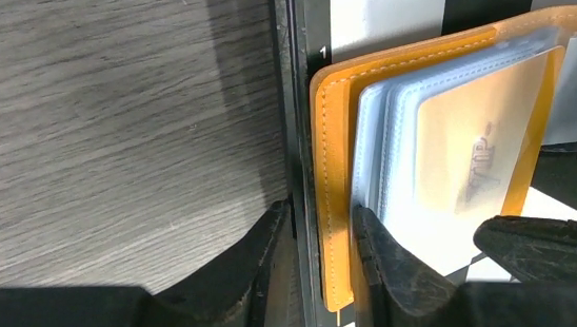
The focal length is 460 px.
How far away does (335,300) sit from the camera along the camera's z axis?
6.68 inches

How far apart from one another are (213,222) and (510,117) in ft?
0.344

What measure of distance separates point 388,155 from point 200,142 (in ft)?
0.186

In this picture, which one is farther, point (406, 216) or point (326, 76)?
point (406, 216)

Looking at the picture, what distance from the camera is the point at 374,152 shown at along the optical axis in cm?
13.0

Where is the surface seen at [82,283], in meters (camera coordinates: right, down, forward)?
(-0.065, 0.038, 0.152)

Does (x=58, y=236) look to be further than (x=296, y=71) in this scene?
Yes

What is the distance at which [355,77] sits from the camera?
0.381ft

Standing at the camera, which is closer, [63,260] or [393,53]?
[393,53]

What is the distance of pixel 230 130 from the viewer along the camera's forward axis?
14.3 cm

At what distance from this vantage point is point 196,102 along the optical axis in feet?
0.438

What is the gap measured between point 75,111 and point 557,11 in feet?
0.468

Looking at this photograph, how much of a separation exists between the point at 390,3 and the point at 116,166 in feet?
0.290

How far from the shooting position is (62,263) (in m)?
0.145

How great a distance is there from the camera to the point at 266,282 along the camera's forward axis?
0.086 m

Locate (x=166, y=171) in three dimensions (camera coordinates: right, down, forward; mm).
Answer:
(-37, 2, 142)

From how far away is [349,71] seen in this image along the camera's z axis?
11.5 centimetres

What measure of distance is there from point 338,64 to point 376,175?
0.039 metres

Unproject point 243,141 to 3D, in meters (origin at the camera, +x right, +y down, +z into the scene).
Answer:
(-0.014, -0.007, 0.147)

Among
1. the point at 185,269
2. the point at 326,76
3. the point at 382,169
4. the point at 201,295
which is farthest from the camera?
the point at 185,269

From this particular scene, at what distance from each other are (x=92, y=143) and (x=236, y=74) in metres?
0.044

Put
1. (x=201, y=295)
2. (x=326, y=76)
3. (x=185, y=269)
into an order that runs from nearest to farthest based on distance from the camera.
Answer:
(x=201, y=295) → (x=326, y=76) → (x=185, y=269)

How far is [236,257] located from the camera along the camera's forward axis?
9.7 cm
